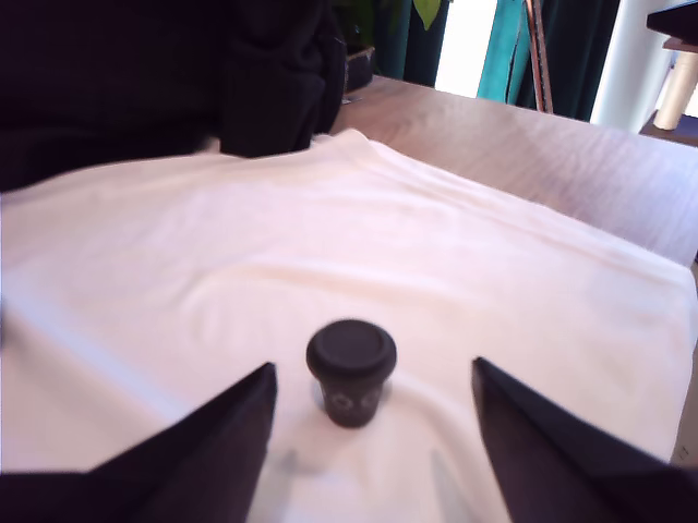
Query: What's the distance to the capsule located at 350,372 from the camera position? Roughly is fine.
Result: ~20 cm
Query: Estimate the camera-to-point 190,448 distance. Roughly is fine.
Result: ~9 cm
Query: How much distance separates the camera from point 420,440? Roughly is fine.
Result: ~22 cm
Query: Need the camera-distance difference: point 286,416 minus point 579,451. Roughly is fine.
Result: ~15 cm
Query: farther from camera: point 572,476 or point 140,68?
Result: Point 140,68
